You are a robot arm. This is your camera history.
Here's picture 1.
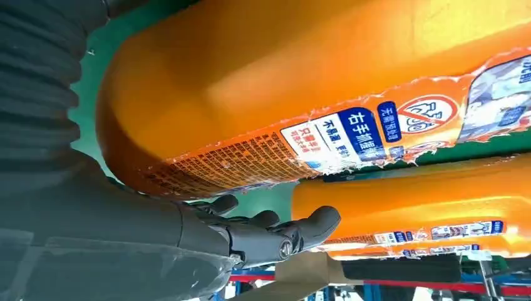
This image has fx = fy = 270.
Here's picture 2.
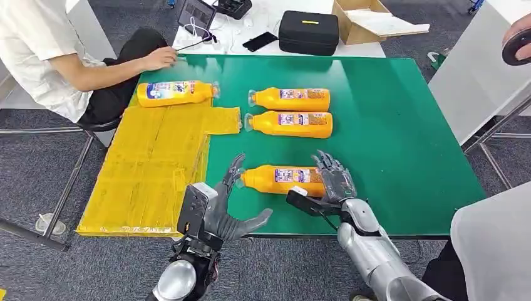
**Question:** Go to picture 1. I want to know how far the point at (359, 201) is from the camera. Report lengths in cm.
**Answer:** 25.5

